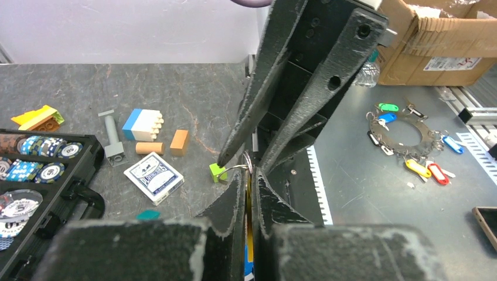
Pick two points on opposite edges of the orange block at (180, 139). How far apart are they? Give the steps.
Physical size ~ 5.6 cm
Opposite edges: (175, 156), (184, 130)
Apparent size = sqrt((184 - 175)**2 + (156 - 130)**2) = 28 px
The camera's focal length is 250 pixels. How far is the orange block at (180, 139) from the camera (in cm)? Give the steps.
Distance = focal length * physical size / apparent size = 250 * 5.6 / 28 = 50.0 cm
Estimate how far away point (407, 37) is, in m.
0.565
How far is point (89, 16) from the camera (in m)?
0.664
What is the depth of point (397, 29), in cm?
58.6
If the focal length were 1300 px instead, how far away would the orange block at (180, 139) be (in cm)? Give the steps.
Distance = focal length * physical size / apparent size = 1300 * 5.6 / 28 = 260.0 cm
